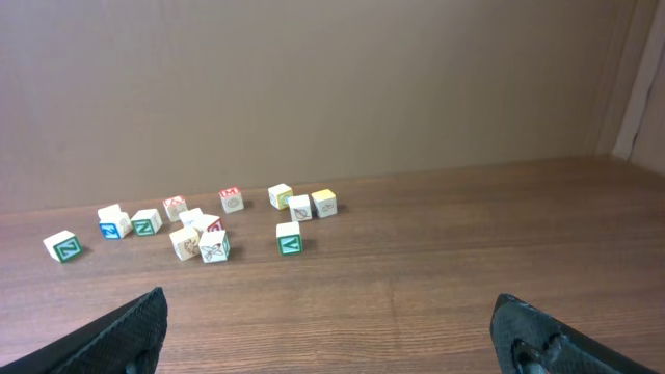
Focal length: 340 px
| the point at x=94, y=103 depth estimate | 56.9 cm. |
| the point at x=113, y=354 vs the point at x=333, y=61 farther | The point at x=333, y=61. |
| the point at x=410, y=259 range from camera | 41.0 cm. |
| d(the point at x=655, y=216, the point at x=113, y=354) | 60.3 cm. |
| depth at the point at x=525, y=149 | 63.5 cm. |
